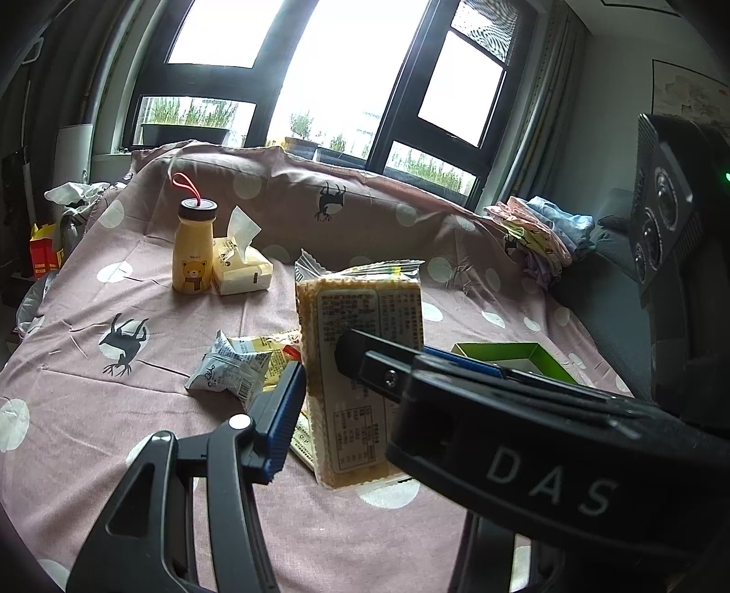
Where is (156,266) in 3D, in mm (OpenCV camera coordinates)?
(-361, -55, 381)

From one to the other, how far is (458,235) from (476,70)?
1.196 m

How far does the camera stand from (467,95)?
1.153m

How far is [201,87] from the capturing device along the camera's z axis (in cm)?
77.4

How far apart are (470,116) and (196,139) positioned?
1402 mm

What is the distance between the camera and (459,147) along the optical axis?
129.8 cm

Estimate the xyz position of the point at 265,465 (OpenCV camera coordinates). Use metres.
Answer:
(-0.028, 0.047, 0.064)

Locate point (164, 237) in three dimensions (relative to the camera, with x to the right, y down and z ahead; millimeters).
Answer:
(-407, -123, 449)

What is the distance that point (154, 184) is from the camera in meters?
0.445

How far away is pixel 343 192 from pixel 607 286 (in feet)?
3.029

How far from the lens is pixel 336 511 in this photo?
0.179 meters

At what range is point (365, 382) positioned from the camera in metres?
0.091

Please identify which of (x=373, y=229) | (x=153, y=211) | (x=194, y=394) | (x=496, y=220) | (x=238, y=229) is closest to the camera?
(x=194, y=394)

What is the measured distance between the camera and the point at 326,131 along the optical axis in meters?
1.159

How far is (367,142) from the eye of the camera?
4.020 ft

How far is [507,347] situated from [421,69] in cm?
132.1

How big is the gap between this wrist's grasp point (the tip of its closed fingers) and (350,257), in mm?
538

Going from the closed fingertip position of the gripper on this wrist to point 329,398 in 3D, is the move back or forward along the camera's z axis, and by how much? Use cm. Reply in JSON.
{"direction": "back", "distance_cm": 2.0}

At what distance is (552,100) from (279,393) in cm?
179.0

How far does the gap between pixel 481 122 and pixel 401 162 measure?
55.7cm

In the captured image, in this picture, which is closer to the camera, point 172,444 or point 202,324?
point 172,444

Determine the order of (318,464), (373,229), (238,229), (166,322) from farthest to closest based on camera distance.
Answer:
(373,229) → (238,229) → (166,322) → (318,464)

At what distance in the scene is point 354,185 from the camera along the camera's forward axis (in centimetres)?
65.9

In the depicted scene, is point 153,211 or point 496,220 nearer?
point 153,211

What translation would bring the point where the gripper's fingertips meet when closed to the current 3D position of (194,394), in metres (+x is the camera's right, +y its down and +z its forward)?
(-0.175, 0.063, 0.103)

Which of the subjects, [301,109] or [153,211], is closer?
[153,211]

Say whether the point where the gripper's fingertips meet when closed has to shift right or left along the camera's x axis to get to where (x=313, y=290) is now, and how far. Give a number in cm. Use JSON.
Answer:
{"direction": "left", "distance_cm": 2.2}
